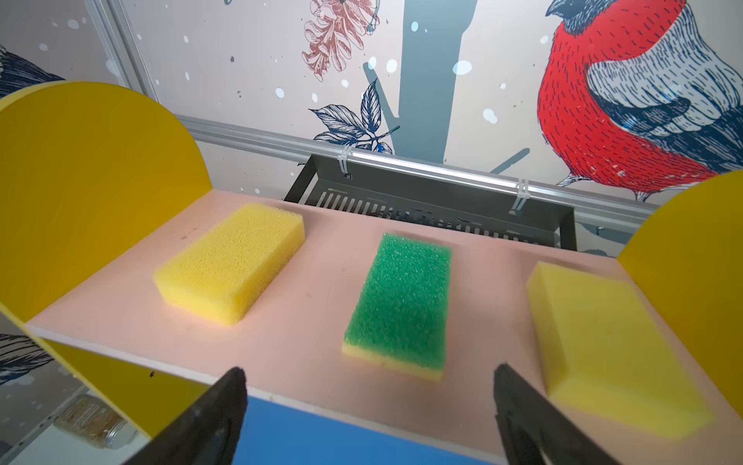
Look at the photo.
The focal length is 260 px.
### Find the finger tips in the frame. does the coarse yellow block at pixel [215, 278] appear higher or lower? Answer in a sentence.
The coarse yellow block at pixel [215, 278] is higher in the frame.

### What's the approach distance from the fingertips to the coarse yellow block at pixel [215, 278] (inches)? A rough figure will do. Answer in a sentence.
Ignoring sideways offset, the coarse yellow block at pixel [215, 278] is ahead of the fingertips along the approach axis by 4in.

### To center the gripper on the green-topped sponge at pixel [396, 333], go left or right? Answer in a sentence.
Horizontally, the green-topped sponge at pixel [396, 333] is offset from the gripper to the right.

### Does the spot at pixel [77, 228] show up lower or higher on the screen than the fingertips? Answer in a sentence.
In the frame, the spot at pixel [77, 228] appears higher than the fingertips.

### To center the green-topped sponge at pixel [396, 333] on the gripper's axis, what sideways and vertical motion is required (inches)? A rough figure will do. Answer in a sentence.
It's 1in to the right and 2in down in the gripper's frame.

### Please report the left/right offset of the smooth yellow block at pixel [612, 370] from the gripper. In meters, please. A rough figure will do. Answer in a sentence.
The left/right gap between the gripper fingers and the smooth yellow block at pixel [612, 370] measures 0.15m to the right.

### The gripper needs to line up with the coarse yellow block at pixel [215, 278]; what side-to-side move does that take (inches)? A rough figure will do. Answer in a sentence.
To line the gripper up with the coarse yellow block at pixel [215, 278], it needs to move 5in to the left.

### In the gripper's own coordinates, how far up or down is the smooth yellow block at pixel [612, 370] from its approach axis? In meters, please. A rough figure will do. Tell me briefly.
Go 0.05m down.

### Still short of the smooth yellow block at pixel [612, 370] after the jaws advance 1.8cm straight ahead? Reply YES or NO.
YES

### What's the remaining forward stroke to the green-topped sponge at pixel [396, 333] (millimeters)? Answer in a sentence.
To be level with the green-topped sponge at pixel [396, 333], the gripper must still advance 66mm.

